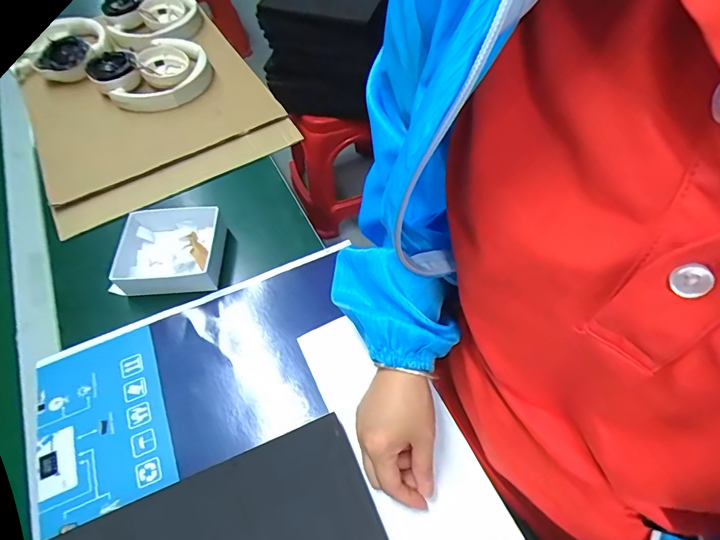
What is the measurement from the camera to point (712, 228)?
5.43 inches

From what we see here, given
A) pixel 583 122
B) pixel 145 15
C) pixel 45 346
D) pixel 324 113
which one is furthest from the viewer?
pixel 324 113

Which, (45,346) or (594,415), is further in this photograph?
(45,346)

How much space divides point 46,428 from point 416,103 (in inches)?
17.10

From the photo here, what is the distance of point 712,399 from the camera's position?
0.150 metres

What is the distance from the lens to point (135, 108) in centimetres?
61.5

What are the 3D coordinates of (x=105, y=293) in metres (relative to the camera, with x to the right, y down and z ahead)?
(-0.282, 0.026, 0.474)

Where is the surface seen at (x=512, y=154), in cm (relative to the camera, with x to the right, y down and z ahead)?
(6.4, -4.9, 18.0)

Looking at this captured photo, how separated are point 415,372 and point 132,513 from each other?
10.00 inches

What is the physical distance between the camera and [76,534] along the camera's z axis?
0.338 meters

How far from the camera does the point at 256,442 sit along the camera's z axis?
1.275ft

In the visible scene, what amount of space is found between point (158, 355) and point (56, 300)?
0.467 feet

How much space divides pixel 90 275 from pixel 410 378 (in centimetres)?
38.1

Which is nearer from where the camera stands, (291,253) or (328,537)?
(328,537)

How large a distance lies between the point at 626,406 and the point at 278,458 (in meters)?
0.270

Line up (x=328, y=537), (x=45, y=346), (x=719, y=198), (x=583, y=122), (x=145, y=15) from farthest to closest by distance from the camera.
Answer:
1. (x=145, y=15)
2. (x=45, y=346)
3. (x=328, y=537)
4. (x=583, y=122)
5. (x=719, y=198)

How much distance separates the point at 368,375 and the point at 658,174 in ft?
1.157

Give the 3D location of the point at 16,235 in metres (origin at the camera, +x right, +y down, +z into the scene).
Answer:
(-0.433, -0.044, 0.541)

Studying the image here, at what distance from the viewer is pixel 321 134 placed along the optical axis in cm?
109.7

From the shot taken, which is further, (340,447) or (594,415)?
(340,447)

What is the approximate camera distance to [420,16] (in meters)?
0.210

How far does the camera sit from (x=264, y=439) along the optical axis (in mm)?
391

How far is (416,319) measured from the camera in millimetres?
329
